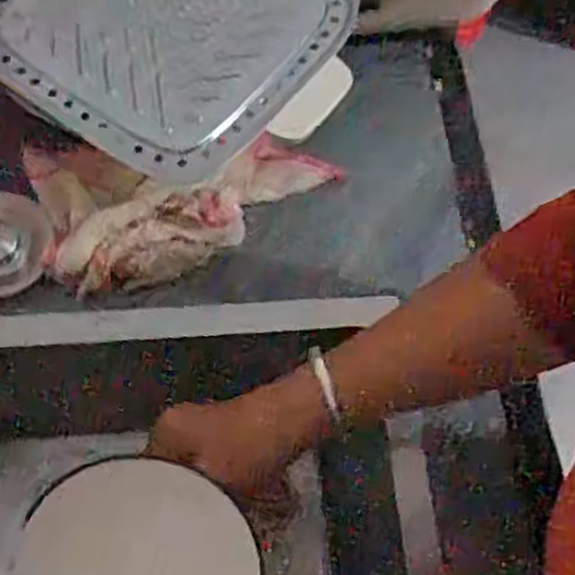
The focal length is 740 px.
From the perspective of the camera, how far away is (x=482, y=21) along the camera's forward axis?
605mm

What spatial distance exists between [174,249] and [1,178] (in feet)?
0.417

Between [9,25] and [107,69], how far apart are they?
77 mm

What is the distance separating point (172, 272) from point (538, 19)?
0.334 metres

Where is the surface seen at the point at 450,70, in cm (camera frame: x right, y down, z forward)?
(12.6, -16.8, 62.8)

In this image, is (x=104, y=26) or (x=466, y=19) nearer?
(x=104, y=26)

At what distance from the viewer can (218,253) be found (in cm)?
53.5

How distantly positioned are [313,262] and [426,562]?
228 millimetres

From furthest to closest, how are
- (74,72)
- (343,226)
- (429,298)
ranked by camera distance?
(343,226) > (74,72) > (429,298)

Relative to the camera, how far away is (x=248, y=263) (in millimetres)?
544

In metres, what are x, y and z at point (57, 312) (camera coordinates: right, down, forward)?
(-0.161, 0.017, 0.509)

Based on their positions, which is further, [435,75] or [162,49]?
[435,75]

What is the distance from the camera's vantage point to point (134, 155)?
0.494 meters

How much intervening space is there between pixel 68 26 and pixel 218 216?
165mm

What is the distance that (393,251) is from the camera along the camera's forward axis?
0.600m

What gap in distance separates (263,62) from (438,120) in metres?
0.175

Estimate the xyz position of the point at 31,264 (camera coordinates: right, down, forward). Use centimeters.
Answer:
(-17.9, -1.7, 50.9)

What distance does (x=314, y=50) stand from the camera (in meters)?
0.540

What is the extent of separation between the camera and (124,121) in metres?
0.496

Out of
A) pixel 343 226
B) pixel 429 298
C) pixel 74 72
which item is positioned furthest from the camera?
pixel 343 226

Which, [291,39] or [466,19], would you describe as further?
[466,19]

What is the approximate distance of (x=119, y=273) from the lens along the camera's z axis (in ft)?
1.693

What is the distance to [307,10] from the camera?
0.553m
